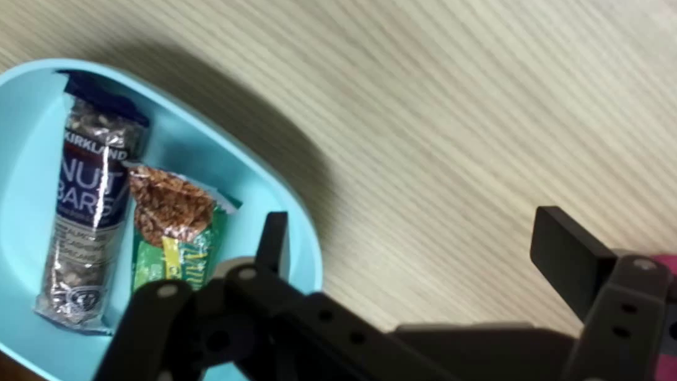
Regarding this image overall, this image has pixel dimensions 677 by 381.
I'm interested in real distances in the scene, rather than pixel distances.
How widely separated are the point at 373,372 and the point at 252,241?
0.571ft

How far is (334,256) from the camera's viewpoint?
0.797 ft

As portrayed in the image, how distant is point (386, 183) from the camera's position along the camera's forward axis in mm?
224

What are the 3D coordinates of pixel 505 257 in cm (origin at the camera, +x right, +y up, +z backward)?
(8.4, -3.4, -23.3)

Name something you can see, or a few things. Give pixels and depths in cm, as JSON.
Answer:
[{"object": "pale blue tray", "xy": [18, 218], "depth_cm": 24.4}]

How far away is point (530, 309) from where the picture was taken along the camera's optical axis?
0.800ft

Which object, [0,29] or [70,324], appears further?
[70,324]

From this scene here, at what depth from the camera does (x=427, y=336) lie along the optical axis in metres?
0.095

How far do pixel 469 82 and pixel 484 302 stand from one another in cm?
11.7

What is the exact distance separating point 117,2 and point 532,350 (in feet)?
0.696

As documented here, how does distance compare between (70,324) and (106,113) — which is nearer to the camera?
(106,113)

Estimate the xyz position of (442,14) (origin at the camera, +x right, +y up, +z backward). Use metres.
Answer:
(0.044, 0.075, -0.192)

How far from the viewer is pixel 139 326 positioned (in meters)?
0.096

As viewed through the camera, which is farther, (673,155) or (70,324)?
(70,324)

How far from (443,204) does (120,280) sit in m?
0.183

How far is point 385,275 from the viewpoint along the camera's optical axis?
9.63 inches

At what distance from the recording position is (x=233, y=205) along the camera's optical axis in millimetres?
218

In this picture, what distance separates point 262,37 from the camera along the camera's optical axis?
0.663 feet
